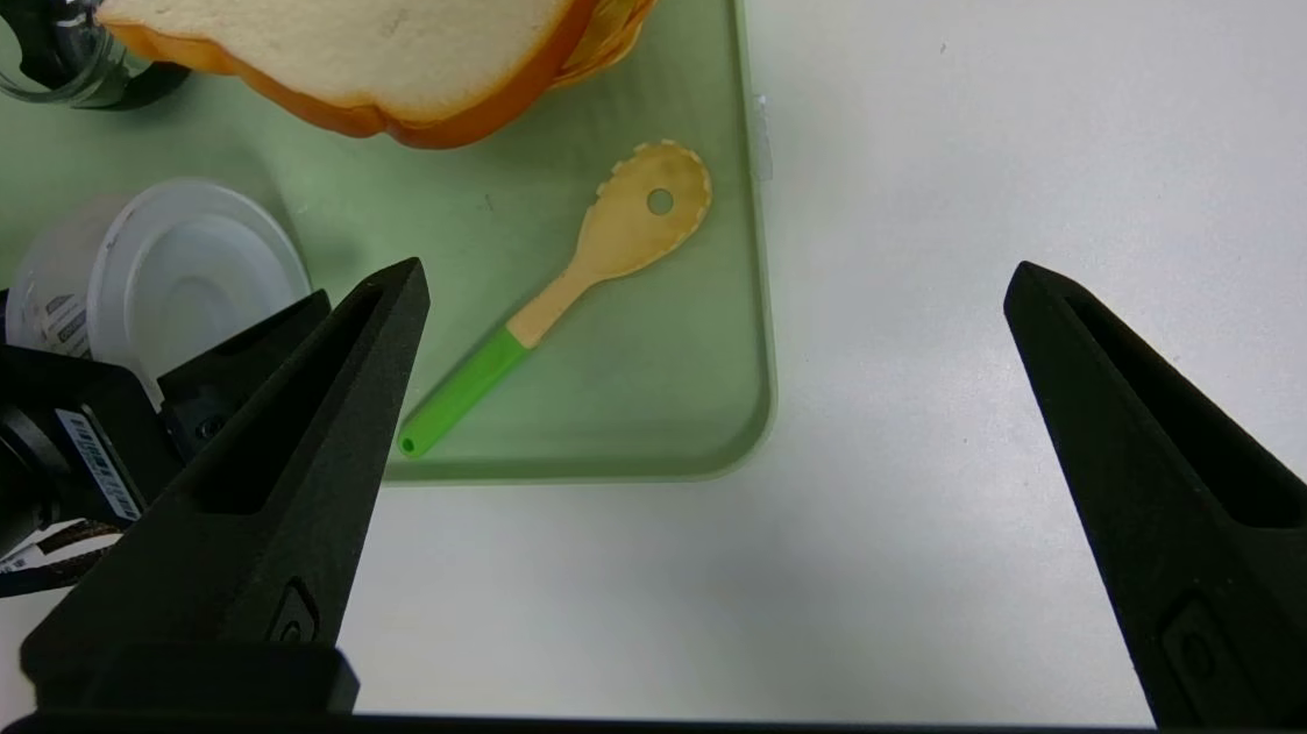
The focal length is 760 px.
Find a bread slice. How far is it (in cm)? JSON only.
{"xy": [391, 8], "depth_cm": 22.2}
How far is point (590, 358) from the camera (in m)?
0.301
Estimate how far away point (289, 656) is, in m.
0.057
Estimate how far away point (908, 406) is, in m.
0.278
